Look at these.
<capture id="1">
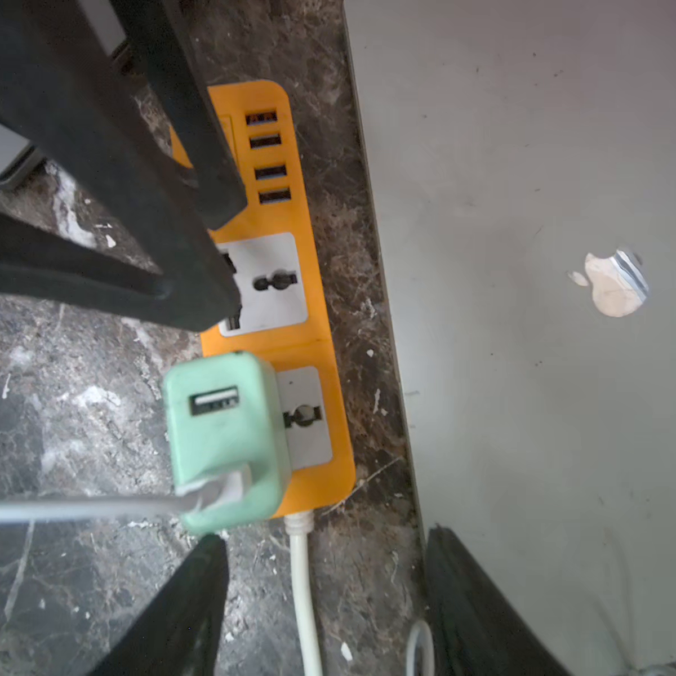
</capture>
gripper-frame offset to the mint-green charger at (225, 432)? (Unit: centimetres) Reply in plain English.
From the current fingertip position, the mint-green charger at (225, 432) is reached by moving 2.6 cm to the left, 2.5 cm up and 1.2 cm forward.
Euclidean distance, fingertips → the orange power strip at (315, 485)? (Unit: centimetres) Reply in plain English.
The gap between the jaw tips and the orange power strip at (315, 485) is about 4.3 cm.
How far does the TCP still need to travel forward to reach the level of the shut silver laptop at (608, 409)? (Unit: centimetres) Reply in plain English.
Counting only the direction the gripper points, the shut silver laptop at (608, 409) is ahead of the jaw tips by 7.5 cm.
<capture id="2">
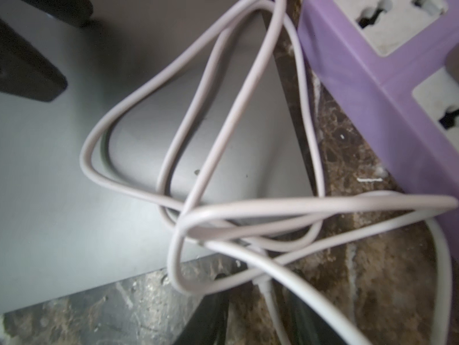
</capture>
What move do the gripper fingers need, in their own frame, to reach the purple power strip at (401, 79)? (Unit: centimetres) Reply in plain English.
Relative to the jaws and in their own frame, the purple power strip at (401, 79) is 5.5 cm to the right, 8.4 cm up and 2.0 cm forward.
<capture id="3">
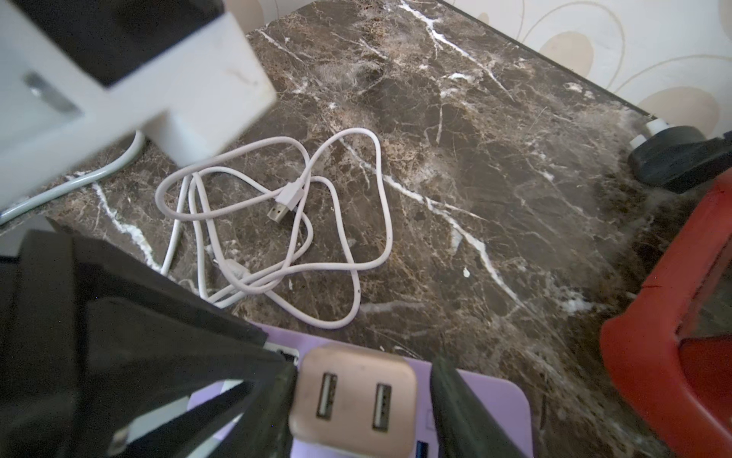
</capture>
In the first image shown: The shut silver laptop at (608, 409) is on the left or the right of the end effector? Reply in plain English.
In the photo, the shut silver laptop at (608, 409) is found to the right of the gripper.
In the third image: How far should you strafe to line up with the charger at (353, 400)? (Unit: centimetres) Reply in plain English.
With respect to the gripper tips, the lateral displacement of the charger at (353, 400) is 0.4 cm to the left.
